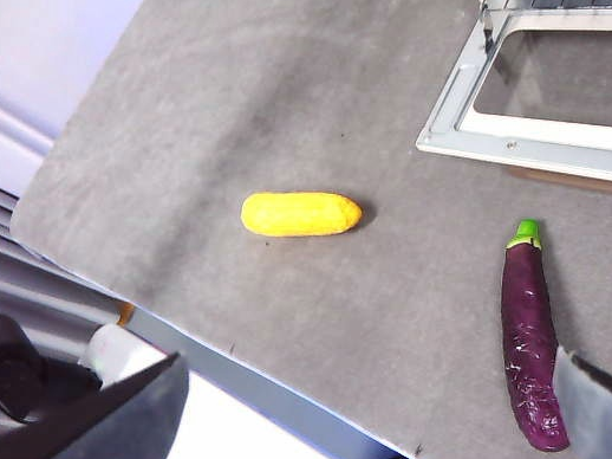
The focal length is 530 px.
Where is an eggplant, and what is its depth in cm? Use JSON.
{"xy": [532, 336], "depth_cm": 35.2}
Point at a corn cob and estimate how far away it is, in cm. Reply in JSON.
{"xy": [301, 212], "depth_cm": 49.0}
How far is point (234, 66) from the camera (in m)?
0.689
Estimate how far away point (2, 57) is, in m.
1.238
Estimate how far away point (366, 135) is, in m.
0.543
